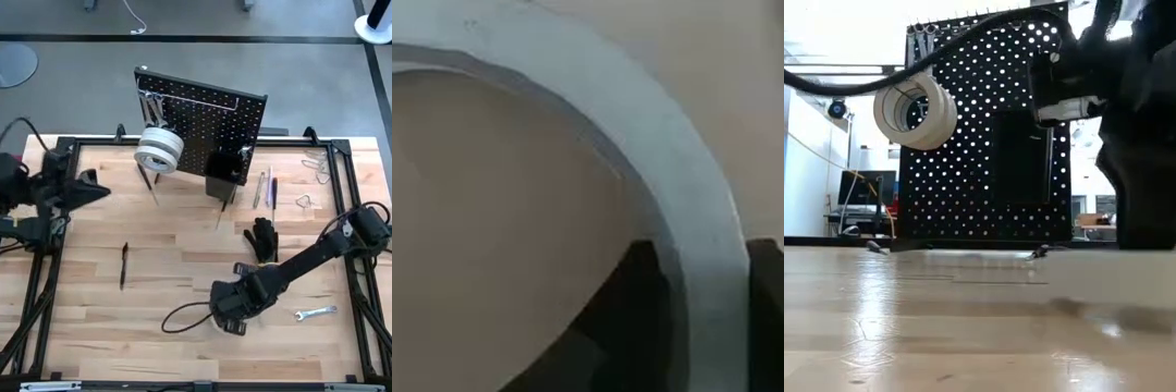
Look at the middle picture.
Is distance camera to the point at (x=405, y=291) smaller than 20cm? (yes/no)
yes
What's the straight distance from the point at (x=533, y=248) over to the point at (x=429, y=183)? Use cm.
Around 2.1cm.
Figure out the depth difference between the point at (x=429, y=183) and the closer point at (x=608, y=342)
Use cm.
4.6cm behind.
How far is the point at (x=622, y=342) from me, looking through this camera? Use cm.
The camera is 7.1cm from the point at (x=622, y=342).
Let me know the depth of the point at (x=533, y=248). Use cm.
Approximately 11.8cm.
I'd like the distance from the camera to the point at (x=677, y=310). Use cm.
9.3cm or so.
